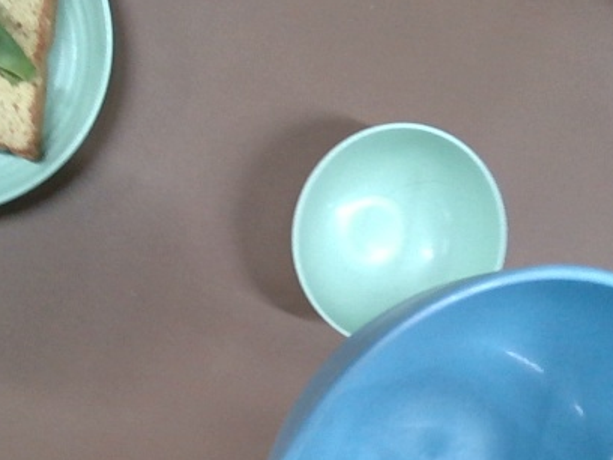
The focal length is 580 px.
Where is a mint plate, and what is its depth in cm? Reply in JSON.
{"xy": [81, 104], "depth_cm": 33.3}
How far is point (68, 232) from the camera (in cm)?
35.7
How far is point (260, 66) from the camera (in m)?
0.369
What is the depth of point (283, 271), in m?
0.392
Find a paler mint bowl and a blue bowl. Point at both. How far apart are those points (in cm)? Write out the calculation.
Paler mint bowl: at (400, 224), depth ≈ 39.3 cm
Blue bowl: at (525, 450), depth ≈ 19.6 cm
Gap across the image ≈ 10.3 cm
Depth gap = 39.3 - 19.6 = 19.7 cm
Straight-line distance = √(gap across the image² + depth gap²) = √(10.3² + 19.7²) = 22.2 cm
